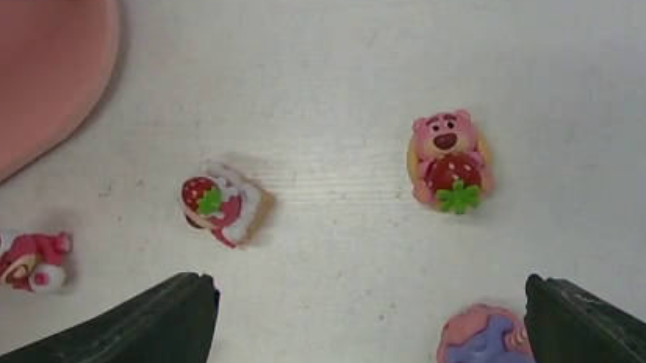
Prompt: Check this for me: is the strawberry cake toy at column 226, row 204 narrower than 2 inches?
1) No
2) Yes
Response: 2) Yes

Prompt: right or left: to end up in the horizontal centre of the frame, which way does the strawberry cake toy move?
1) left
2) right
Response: 2) right

